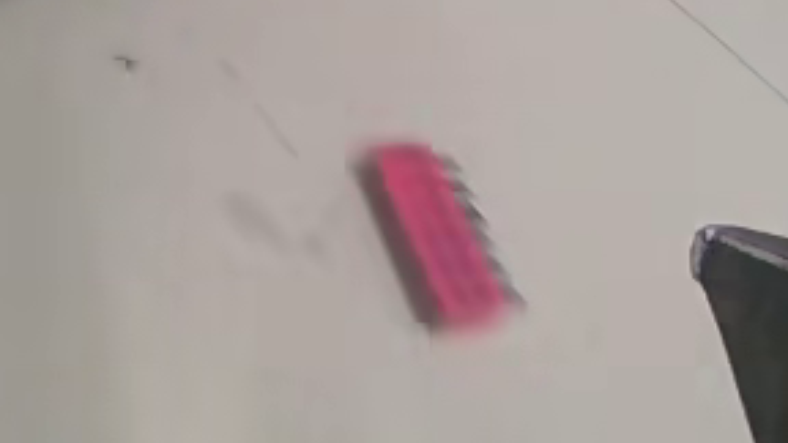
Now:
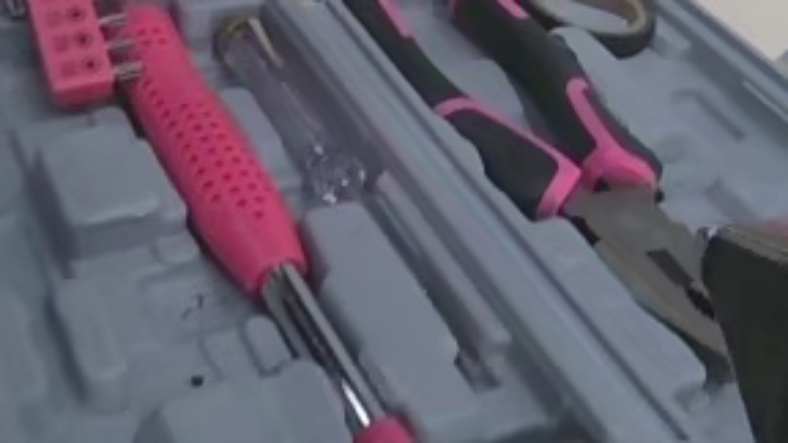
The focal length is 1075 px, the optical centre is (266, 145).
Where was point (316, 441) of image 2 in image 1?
out of view
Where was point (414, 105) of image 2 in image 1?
out of view
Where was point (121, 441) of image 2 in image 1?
out of view
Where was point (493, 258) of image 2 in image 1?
out of view
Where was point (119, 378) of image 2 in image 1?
out of view
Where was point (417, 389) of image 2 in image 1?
out of view
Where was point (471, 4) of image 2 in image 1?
out of view
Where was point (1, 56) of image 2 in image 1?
out of view
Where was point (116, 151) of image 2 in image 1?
out of view
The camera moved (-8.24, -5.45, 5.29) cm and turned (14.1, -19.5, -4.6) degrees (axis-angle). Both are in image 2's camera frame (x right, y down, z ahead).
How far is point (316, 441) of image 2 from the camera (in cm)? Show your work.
Same point in image 1: out of view, so can't triangulate
Estimated depth ≈ 19.9 cm
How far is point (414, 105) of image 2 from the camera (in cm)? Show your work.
Same point in image 1: out of view, so can't triangulate
Estimated depth ≈ 28.0 cm
